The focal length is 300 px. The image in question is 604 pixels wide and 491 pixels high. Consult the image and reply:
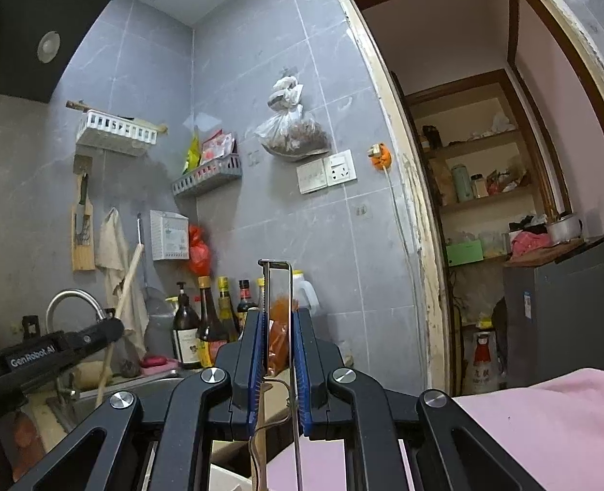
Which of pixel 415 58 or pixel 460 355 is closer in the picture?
pixel 460 355

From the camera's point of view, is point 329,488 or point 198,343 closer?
point 329,488

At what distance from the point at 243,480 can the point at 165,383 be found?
2.281ft

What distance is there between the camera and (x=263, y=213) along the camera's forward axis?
36.27 inches

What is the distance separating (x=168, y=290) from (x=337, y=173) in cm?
64.6

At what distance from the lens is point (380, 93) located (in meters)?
0.744

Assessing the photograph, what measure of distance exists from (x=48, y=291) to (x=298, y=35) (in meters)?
1.137

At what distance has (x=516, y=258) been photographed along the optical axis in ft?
3.840

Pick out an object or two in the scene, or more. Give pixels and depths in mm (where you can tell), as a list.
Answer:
- doorway (493, 207): 1672 mm
- wooden stick (258, 489)
- metal utensil (274, 263)
- chopstick (125, 286)
- pink sleeve (542, 426)

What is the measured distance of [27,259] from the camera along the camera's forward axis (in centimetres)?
51.9

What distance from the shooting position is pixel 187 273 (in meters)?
0.971

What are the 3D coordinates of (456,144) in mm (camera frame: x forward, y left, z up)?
(1748, -1063, 673)

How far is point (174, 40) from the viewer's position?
108.6cm

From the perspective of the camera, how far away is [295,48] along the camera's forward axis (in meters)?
0.876

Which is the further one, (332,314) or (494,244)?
(494,244)

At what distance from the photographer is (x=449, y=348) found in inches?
26.91

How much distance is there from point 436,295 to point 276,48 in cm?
96.7

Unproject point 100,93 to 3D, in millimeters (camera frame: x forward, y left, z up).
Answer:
(752, 683, 531)
